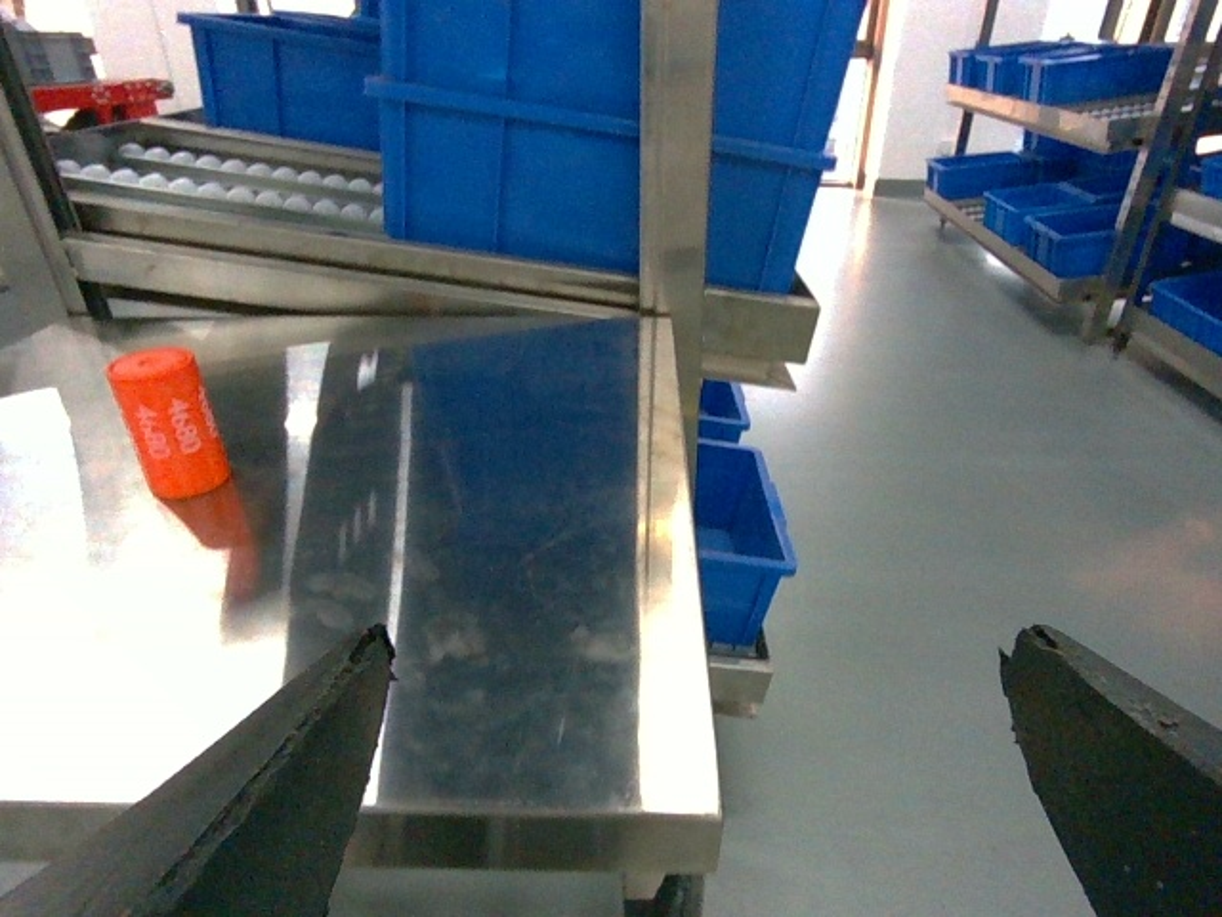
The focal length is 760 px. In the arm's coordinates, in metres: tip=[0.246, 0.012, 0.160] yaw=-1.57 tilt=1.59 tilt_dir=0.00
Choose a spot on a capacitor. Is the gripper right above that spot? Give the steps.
Capacitor: pixel (168, 423)
Going straight down, the gripper lands: below the image
Offset right in the image: about -0.285 m
Offset up in the image: about 0.324 m
Image right, in the arm's axes = (cos(yaw), sin(yaw)) = (cos(-1.57), sin(-1.57)) = (0.001, -1.000)
Image up, in the arm's axes = (-sin(yaw), cos(yaw)) = (1.000, 0.001)
Move = offset right * image right + offset up * image up = -0.285 * (0.001, -1.000) + 0.324 * (1.000, 0.001) = (0.324, 0.285) m
Goal = tip + move = (0.246, 0.012) + (0.324, 0.285) = (0.570, 0.297) m
Distance to move = sqrt(0.324^2 + 0.285^2) = 0.432 m
Lined up (within 0.02 m)? 0.432 >= 0.02, so no
